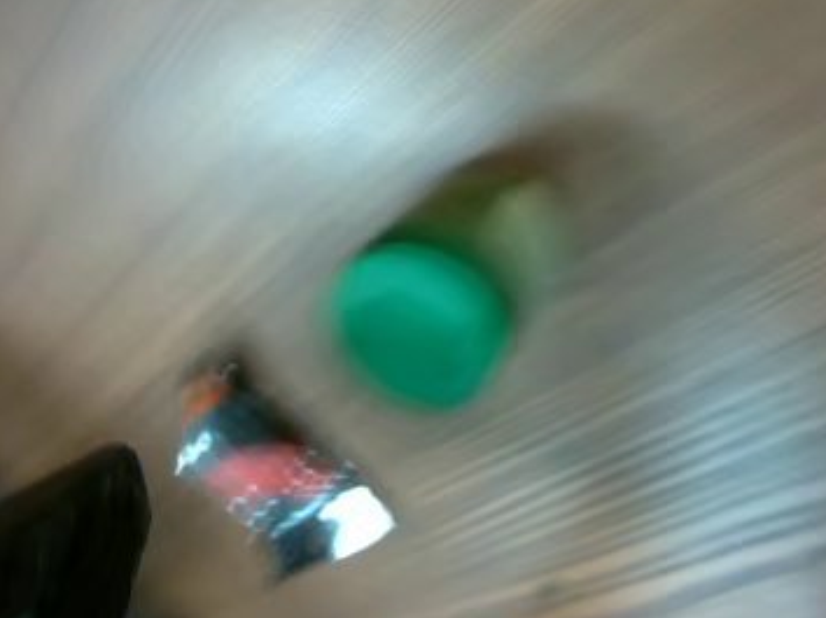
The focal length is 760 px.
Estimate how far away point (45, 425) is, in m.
0.507
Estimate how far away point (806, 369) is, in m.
0.312
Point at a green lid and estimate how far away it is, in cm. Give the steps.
Position in the image: (416, 304)
Opposite edges: (342, 282), (496, 359)
Span in the image = √((496 − 342)² + (359 − 282)²) = 172 px
Physical span ≈ 5.9 cm
Distance from the camera = focal length × physical span ÷ span in the image = 760 × 5.9 ÷ 172 = 26.1 cm
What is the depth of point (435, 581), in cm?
44.1
